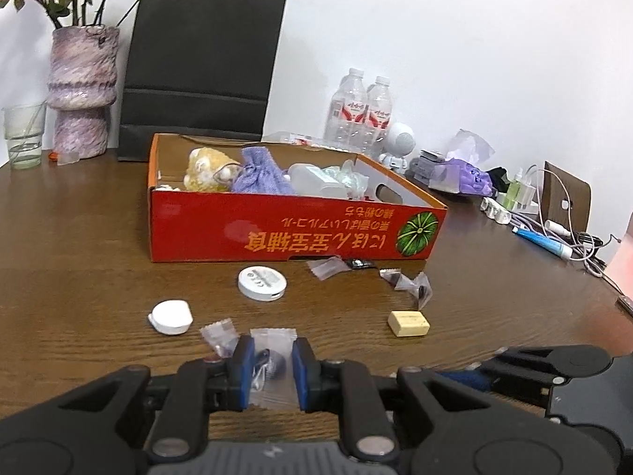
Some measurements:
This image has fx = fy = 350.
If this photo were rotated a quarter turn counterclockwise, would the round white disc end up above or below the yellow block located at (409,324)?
below

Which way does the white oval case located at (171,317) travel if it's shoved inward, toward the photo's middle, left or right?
right

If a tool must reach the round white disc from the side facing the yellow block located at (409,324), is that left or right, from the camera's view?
right

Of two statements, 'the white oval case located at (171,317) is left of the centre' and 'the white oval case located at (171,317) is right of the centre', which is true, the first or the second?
the first

